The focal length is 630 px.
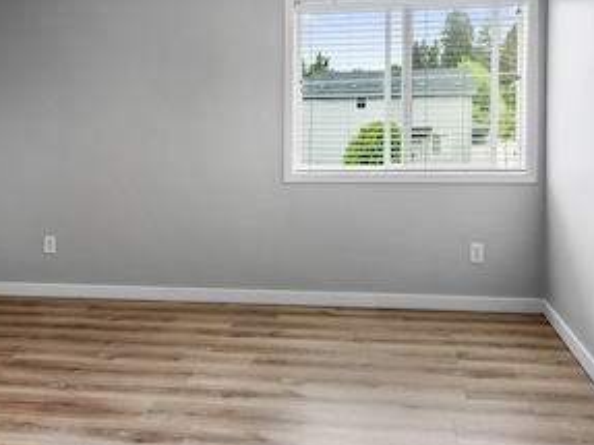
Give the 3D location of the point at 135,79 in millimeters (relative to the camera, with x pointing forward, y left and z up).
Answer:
(4394, 1148, 1026)

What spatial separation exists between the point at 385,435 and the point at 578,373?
1.22 meters

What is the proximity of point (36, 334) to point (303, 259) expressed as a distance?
1.74 metres

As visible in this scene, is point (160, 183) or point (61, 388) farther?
point (160, 183)

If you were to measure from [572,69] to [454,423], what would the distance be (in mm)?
2007

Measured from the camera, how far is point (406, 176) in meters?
4.20

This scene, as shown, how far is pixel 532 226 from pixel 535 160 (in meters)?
0.44

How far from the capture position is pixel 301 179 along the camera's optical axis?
4312 mm

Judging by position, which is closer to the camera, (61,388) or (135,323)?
(61,388)

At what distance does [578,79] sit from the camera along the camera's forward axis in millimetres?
3272

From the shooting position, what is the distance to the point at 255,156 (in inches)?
171

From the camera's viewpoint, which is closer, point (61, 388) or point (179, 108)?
point (61, 388)

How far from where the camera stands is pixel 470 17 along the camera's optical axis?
4038 mm

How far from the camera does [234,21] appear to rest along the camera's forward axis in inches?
166

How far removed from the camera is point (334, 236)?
4.34 m

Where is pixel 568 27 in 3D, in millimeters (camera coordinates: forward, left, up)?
(3437, -1543, 1110)

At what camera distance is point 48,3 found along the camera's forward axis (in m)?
4.42

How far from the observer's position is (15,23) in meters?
4.48

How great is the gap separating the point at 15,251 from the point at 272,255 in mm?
1935

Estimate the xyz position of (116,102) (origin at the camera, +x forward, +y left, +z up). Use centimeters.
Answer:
(444, 129, 87)

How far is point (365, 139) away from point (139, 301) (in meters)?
1.98
